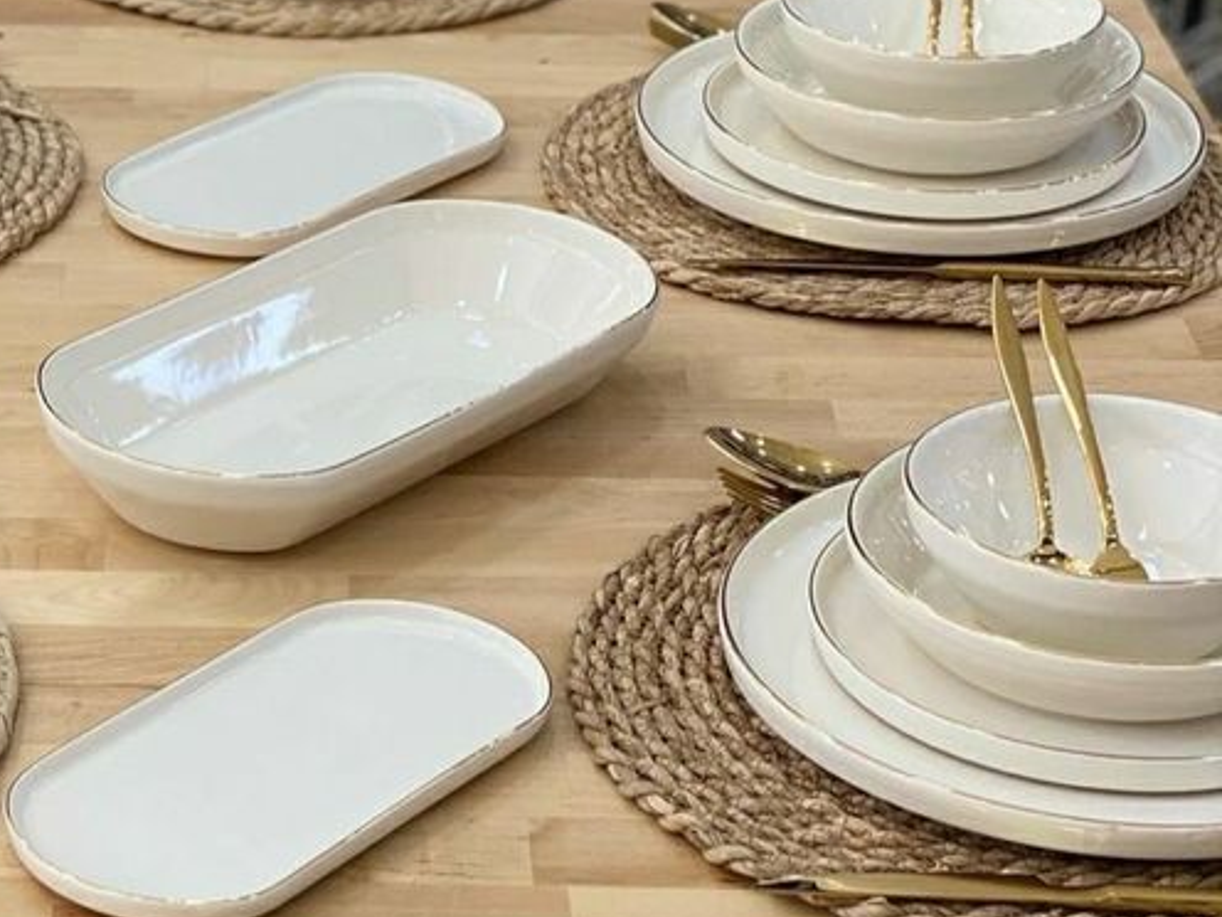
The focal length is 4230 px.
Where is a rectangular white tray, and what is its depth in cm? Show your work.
Position in the image: (343, 370)
Endpoints: (67, 459), (649, 267)
Apparent size = sqrt((649 - 67)^2 + (459 - 267)^2) = 613 px
Real size: about 25.1 cm
Depth = focal length * real size / apparent size = 4230 * 25.1 / 613 = 173.2 cm
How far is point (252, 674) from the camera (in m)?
1.524
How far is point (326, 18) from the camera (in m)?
2.146
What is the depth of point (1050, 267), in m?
1.856
